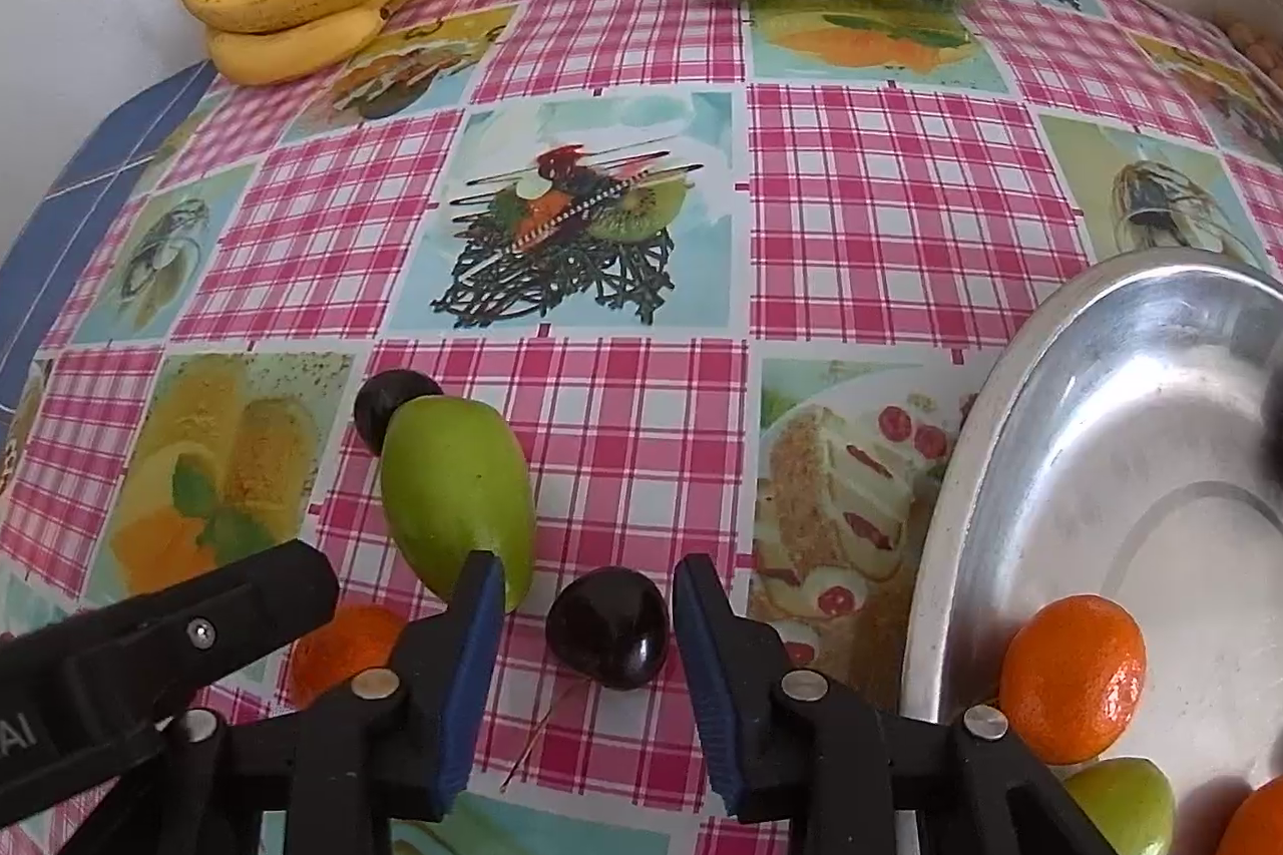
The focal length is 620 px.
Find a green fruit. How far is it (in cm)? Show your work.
Location: (456, 484)
Opposite edges: (382, 499), (534, 504)
Apparent size = sqrt((534 - 382)^2 + (504 - 499)^2) = 152 px
True size ≈ 3.5 cm
Depth = focal length * true size / apparent size = 620 * 3.5 / 152 = 14.3 cm
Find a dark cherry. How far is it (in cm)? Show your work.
Location: (606, 619)
Opposite edges: (558, 595), (666, 653)
Apparent size = sqrt((666 - 558)^2 + (653 - 595)^2) = 123 px
True size ≈ 2.7 cm
Depth = focal length * true size / apparent size = 620 * 2.7 / 123 = 13.6 cm
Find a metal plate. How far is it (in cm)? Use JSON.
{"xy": [1108, 466], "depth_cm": 12.1}
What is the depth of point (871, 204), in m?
0.180
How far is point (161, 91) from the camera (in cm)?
45.1
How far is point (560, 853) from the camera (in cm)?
11.7
